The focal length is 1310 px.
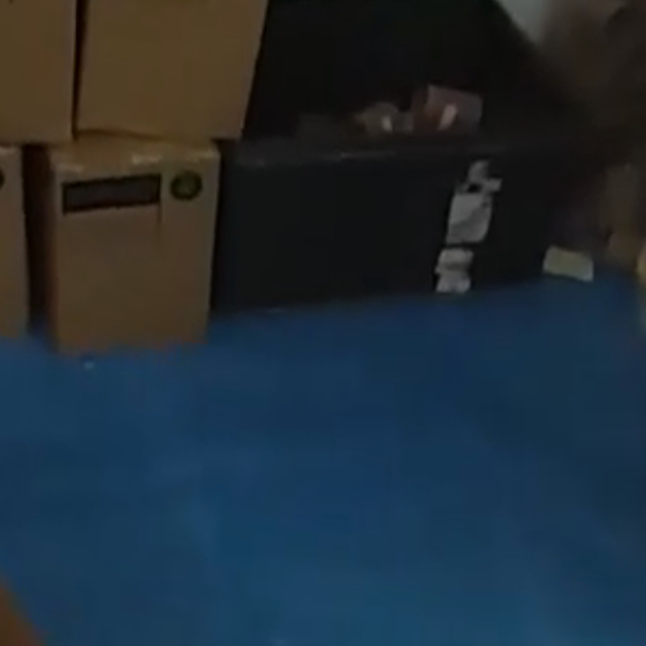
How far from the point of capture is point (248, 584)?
1.802 metres

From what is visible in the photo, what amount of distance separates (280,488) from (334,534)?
10.1 cm

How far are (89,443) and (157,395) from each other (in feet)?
0.391

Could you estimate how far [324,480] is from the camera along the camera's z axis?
1869 millimetres

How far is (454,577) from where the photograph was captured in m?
1.821

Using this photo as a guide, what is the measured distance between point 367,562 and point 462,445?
0.741 feet

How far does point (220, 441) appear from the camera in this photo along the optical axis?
1866 mm

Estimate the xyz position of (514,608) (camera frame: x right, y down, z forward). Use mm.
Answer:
(262, 391, 1798)

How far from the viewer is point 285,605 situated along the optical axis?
5.867 ft

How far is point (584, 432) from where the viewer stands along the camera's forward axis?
1902mm

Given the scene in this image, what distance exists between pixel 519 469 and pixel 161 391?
529mm

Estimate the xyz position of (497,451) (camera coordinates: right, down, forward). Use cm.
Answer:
(25.2, 18.7, 190.2)

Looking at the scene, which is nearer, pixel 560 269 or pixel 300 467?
pixel 300 467

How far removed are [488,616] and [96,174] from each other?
81.7cm

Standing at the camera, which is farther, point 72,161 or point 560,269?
point 560,269

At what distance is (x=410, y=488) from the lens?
1885mm

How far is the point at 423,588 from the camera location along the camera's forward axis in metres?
1.811

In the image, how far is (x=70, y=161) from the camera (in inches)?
70.98

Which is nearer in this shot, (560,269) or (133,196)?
(133,196)

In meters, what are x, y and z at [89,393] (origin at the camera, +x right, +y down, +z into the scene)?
(-0.340, 0.103, 1.888)

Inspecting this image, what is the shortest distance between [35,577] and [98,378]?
303 millimetres
